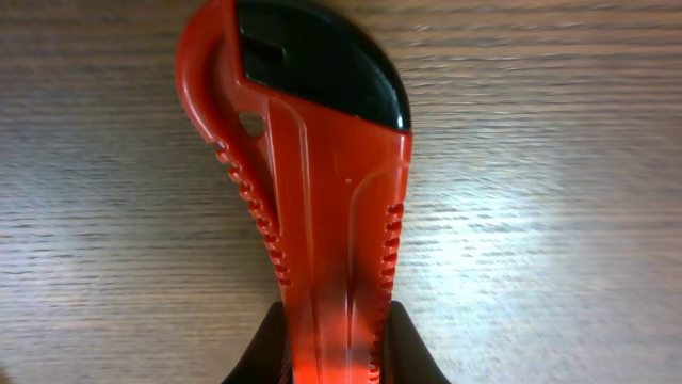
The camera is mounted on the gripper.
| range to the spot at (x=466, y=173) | 9.0 cm |
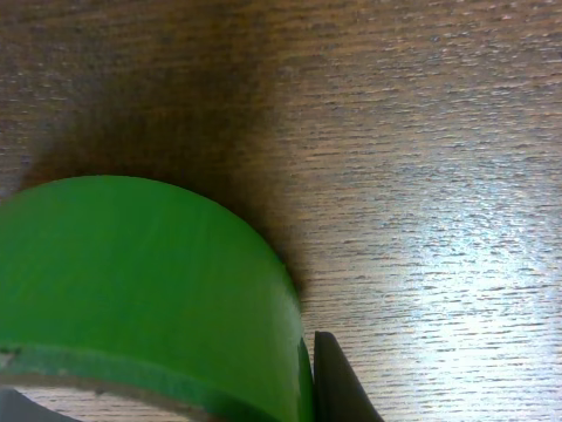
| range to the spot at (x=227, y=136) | 8.3 cm |
